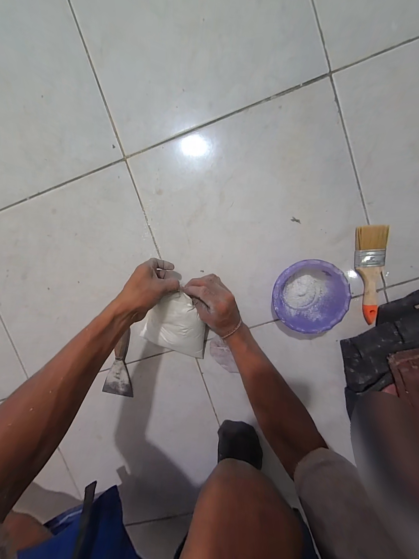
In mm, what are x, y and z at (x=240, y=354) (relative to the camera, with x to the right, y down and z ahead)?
(53, 128, 353)

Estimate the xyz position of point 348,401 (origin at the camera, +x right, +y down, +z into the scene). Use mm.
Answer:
(290, 255, 430)

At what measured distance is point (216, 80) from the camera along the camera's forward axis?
37.7 cm

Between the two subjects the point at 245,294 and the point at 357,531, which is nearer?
the point at 357,531

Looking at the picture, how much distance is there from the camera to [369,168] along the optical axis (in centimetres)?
37.8

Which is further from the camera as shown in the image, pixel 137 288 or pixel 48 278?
pixel 48 278

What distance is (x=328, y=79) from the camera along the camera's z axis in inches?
14.34

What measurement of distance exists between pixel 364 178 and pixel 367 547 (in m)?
0.50

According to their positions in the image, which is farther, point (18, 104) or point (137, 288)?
point (18, 104)

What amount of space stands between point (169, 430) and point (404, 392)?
0.49 metres

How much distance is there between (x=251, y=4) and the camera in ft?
1.16

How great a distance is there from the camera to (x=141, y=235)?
1.387 ft

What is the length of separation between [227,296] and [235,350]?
0.10 m

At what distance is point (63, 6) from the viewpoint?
384mm

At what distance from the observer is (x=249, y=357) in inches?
13.65

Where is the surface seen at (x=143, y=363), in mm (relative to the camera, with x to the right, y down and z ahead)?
(-148, 187, 458)

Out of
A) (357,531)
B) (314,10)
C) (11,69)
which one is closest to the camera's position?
(357,531)

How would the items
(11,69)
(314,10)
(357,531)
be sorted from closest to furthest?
(357,531)
(314,10)
(11,69)

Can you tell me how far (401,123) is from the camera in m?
0.36

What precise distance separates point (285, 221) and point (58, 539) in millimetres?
687

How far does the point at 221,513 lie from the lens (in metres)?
0.17

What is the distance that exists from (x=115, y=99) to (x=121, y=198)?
0.18 meters

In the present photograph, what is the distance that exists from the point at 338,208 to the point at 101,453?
2.442ft
